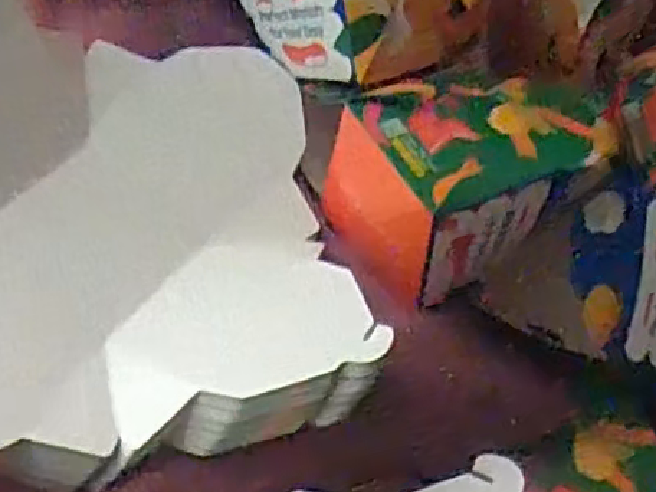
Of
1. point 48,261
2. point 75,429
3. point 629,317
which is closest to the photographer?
point 75,429

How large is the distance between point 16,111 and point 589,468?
36.8cm

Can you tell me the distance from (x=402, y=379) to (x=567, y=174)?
13.7 cm

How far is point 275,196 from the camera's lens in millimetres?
486

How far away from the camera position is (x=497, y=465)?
0.425 meters

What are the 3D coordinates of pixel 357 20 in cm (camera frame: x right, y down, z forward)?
(1.5, -11.6, 44.7)

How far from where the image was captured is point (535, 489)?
0.480 m

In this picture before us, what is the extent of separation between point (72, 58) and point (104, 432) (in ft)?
0.694

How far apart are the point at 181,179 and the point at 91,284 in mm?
84

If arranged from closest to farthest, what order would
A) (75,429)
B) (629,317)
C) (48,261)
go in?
(75,429)
(48,261)
(629,317)

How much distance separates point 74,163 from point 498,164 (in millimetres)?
221

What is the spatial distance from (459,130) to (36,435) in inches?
9.65

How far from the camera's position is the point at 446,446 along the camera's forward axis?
1.532ft

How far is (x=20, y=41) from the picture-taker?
1.468ft

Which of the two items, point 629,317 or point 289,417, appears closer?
point 289,417

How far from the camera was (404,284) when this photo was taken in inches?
18.49

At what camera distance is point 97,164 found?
1.519 ft

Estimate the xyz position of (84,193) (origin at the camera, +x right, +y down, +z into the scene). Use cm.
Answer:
(-12.8, -2.8, 45.3)

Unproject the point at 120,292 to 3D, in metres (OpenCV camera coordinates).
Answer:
(-0.103, 0.023, 0.428)

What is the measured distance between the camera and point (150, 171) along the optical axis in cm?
47.1

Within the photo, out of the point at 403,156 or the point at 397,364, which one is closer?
the point at 403,156

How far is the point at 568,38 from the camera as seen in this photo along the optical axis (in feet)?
1.760

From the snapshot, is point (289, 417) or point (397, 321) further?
point (397, 321)
